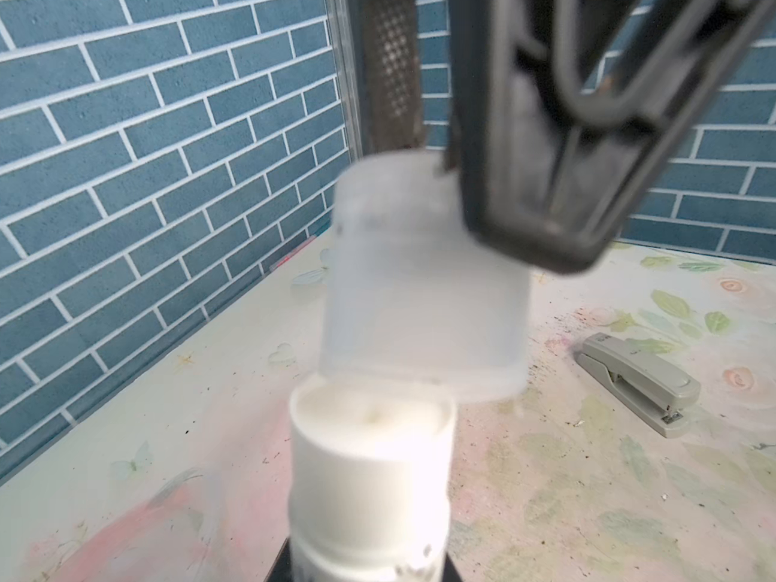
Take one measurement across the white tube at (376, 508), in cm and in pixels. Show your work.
Physical size ~ 2.2 cm
Endpoints: (289, 508), (449, 509)
Size in pixels = sqrt((449 - 289)**2 + (509 - 508)**2) = 160 px
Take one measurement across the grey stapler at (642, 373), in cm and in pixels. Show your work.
Physical size ~ 5.1 cm
Endpoints: (623, 402), (656, 355)
Size in pixels = sqrt((656 - 623)**2 + (402 - 355)**2) = 57 px
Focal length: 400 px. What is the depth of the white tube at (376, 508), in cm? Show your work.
Depth = focal length * physical size / size in pixels = 400 * 2.2 / 160 = 5.5 cm
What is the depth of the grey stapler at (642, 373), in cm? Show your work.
Depth = focal length * physical size / size in pixels = 400 * 5.1 / 57 = 35.8 cm
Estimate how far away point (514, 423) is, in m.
0.39
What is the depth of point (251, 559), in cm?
33.5
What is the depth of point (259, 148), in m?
0.64
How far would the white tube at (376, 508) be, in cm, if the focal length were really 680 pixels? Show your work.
Depth = focal length * physical size / size in pixels = 680 * 2.2 / 160 = 9.4 cm
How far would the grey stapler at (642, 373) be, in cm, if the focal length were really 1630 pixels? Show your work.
Depth = focal length * physical size / size in pixels = 1630 * 5.1 / 57 = 145.8 cm
